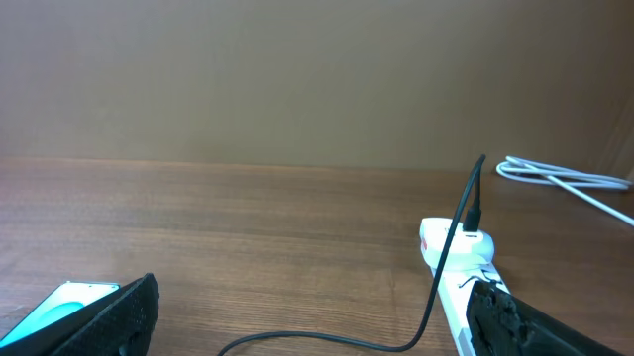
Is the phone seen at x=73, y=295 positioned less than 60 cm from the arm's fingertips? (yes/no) Yes
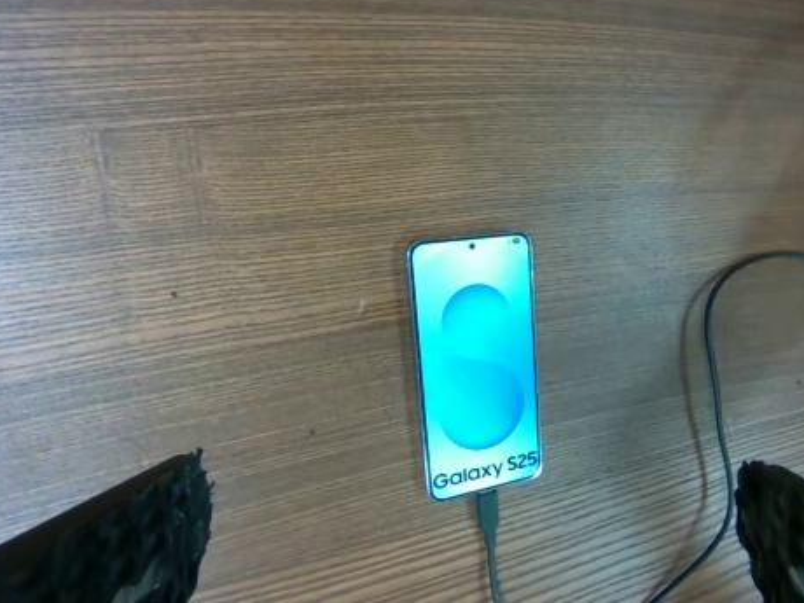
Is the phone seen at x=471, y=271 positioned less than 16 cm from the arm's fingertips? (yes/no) No
